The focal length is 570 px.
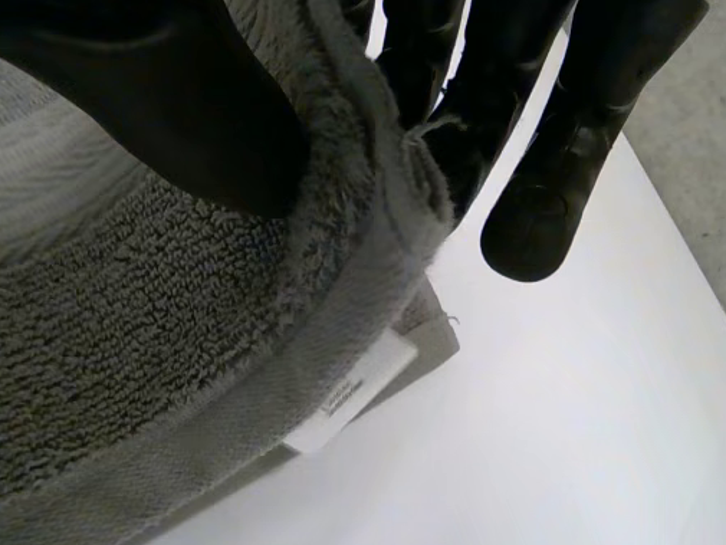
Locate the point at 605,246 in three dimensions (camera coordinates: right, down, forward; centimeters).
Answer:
(18.4, -2.0, 43.4)

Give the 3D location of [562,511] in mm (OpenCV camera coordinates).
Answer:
(99, 118, 279)

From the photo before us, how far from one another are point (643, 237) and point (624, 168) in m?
0.079

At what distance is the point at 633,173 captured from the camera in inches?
21.44

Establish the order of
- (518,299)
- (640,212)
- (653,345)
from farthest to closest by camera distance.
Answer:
(640,212) → (653,345) → (518,299)

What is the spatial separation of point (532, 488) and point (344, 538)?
0.115 m

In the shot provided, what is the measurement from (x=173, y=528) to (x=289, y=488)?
42 mm

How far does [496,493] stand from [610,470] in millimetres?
106

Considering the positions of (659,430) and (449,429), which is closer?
(449,429)

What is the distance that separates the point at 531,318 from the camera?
1.074ft

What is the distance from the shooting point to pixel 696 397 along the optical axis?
43.7 cm

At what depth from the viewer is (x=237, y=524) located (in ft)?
0.573

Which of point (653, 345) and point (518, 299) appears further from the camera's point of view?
point (653, 345)

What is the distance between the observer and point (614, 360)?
0.373 m

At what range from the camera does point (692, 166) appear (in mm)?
550

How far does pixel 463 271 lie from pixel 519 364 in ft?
0.190

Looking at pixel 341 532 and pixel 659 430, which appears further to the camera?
pixel 659 430

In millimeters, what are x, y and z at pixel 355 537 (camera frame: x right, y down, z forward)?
(-3, 94, 199)

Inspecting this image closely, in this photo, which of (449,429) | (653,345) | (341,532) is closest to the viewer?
(341,532)

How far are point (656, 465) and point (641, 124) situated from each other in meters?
0.353

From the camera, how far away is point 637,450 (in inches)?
13.73

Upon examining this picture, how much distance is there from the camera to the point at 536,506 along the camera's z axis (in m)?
0.267

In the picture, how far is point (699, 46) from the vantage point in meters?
0.522
